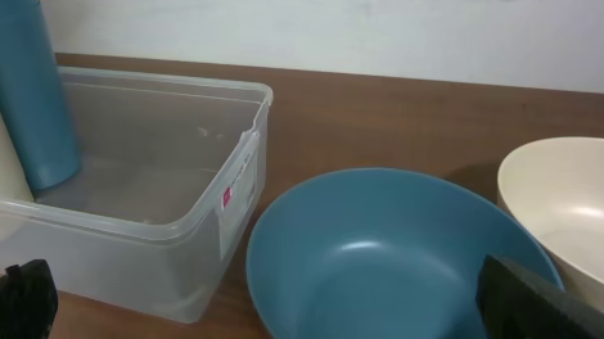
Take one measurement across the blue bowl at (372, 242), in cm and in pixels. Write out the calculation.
Real size: about 16.6 cm
Edges: (247, 265), (553, 265)
Size in the image = 553 - 247 = 306 px
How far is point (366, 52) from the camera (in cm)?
59.4
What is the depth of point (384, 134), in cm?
46.4
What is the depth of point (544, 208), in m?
0.35
